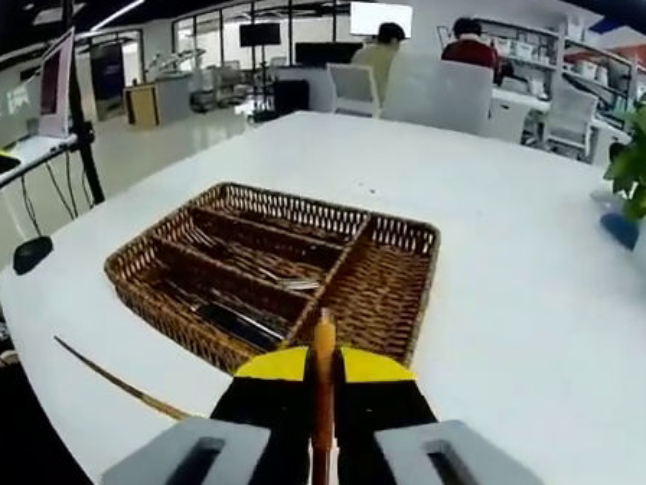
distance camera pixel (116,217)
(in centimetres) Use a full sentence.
The camera sees pixel (116,217) at a depth of 49.2 centimetres.
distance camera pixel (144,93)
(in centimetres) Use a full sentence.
The camera sees pixel (144,93) at a depth of 382.0 centimetres.
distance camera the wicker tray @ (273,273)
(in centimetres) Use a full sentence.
The camera sees the wicker tray @ (273,273) at a depth of 36.8 centimetres.
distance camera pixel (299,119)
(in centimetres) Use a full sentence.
The camera sees pixel (299,119) at a depth of 105.6 centimetres.
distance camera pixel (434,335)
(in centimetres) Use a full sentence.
The camera sees pixel (434,335) at a depth of 30.2 centimetres.
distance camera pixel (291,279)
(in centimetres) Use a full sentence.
The camera sees pixel (291,279) at a depth of 36.1 centimetres.
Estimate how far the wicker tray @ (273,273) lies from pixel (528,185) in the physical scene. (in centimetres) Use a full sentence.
As the crow flies, pixel (528,185) to the wicker tray @ (273,273) is 63.4 centimetres.
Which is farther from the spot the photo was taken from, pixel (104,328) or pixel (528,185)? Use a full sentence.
Of pixel (104,328) and pixel (528,185), the more remote from the camera is pixel (528,185).
